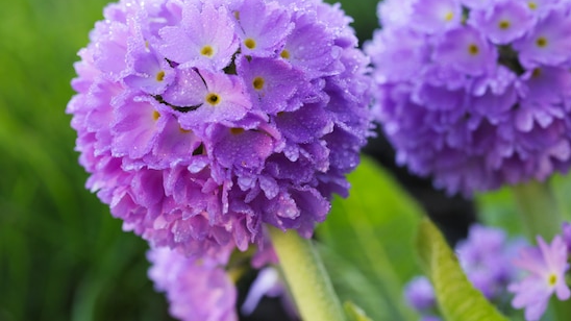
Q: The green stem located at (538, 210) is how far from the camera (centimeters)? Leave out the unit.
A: 29.6
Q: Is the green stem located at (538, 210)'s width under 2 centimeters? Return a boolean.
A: true
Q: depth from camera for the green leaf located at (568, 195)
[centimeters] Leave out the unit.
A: 36.0
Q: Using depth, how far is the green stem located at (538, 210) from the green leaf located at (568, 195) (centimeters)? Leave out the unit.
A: 6.7
